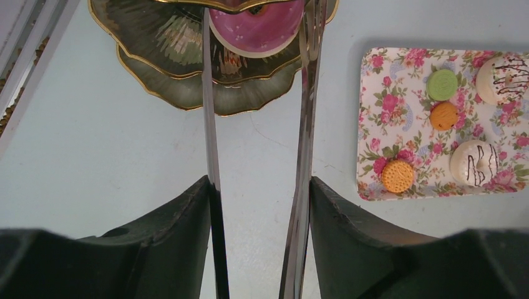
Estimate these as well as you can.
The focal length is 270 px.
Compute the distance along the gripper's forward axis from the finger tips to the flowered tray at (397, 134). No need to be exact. Around 0.18 metres forward.
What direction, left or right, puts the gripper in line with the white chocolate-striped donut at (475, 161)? That's right.
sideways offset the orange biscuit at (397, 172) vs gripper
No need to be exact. 0.19 metres right, approximately.
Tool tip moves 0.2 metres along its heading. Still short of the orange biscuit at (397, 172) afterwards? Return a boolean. False
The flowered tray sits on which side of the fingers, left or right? I'm going with right.
